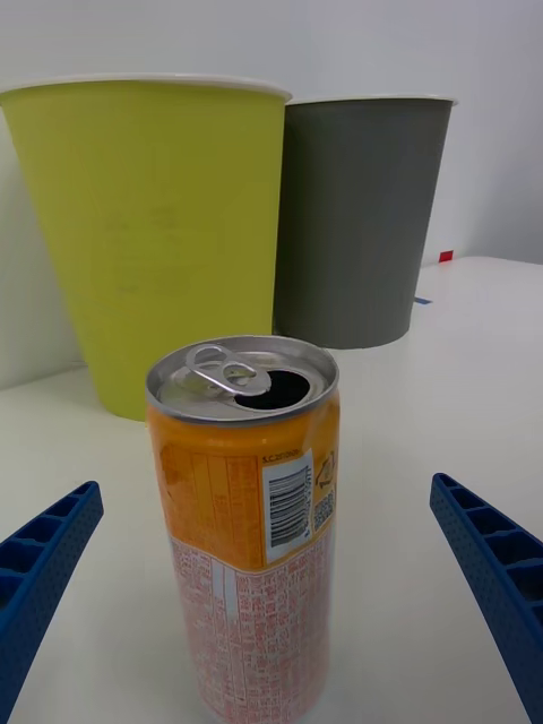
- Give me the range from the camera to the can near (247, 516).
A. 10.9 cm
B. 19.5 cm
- A.
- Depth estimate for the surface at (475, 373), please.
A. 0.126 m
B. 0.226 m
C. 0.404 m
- C.
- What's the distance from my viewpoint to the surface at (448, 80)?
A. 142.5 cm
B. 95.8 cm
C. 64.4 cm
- C.
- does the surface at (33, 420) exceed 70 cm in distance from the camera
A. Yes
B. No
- B.
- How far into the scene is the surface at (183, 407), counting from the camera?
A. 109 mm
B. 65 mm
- A.
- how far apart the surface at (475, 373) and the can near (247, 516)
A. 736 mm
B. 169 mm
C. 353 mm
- C.
